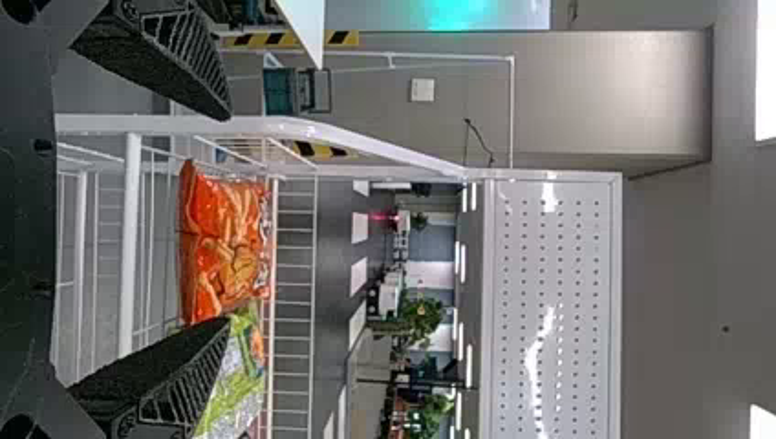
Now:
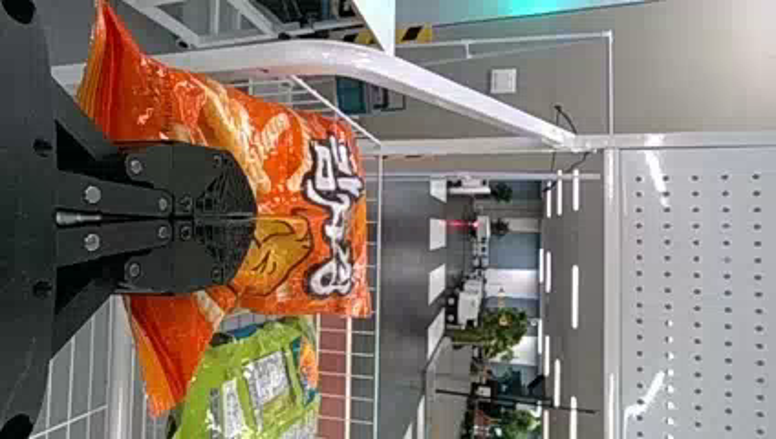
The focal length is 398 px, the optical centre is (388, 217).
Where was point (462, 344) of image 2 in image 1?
[382, 334]
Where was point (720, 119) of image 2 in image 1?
[595, 136]
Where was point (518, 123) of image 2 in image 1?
[421, 163]
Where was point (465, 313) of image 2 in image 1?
[386, 304]
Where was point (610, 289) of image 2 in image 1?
[486, 282]
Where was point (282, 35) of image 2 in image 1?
[212, 35]
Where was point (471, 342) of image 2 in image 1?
[391, 332]
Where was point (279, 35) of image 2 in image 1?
[207, 35]
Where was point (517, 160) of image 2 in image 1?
hidden
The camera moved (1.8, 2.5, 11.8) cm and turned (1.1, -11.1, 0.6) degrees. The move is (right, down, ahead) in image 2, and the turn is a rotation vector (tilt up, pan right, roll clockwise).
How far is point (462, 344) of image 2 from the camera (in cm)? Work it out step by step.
In image 1: (382, 334)
Lens distortion: small
Without the rotation = (382, 334) rotated by (-1.1, 11.1, -0.6) degrees = (461, 344)
Disparity in x = 461 - 462 = -1 px, too small to triangulate
Depth ~ 818.0 cm
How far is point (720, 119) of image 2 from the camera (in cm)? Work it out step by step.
In image 1: (595, 136)
Lens distortion: small
Without the rotation = (595, 136) rotated by (-1.1, 11.1, -0.6) degrees = (703, 131)
Disparity in x = 703 - 720 = -17 px
Pixels from centre = 703 - 388 = 315 px
Depth = (focal length * move right - pixels from centre * move ahead) / disparity = (398 * 1.8 - 315 * 11.8) / (-17) = (716.4 - 3717) / (-17) = -3000.6 / (-17) = 176.5 cm
